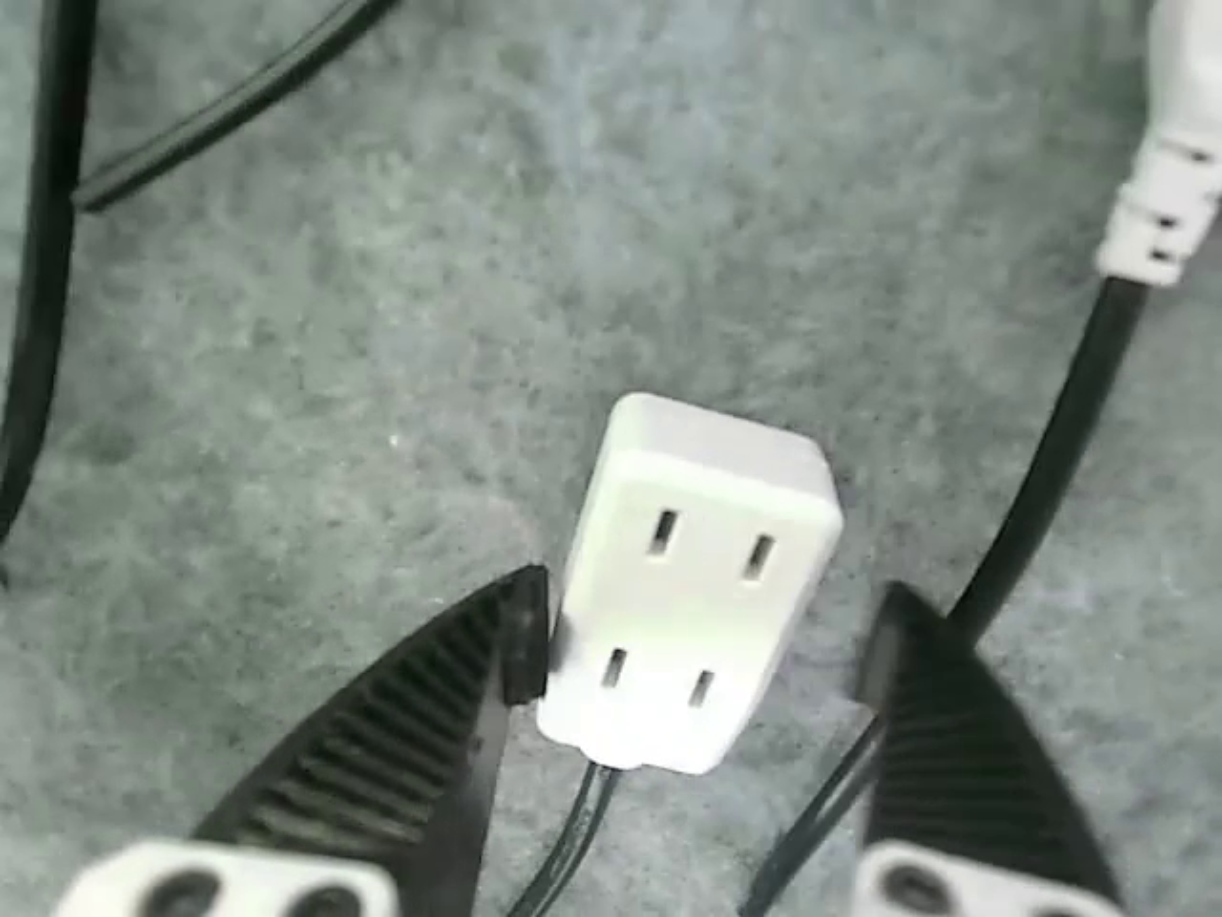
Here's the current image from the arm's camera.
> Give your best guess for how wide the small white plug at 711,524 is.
31 millimeters.
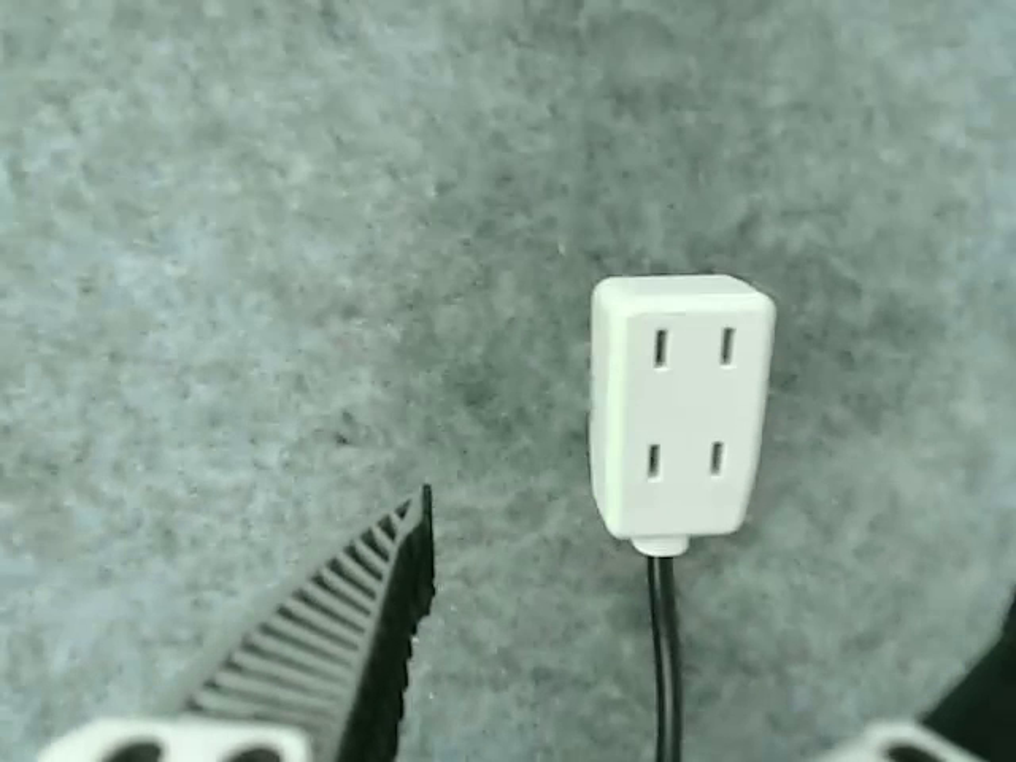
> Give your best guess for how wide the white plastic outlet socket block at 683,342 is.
29 millimeters.
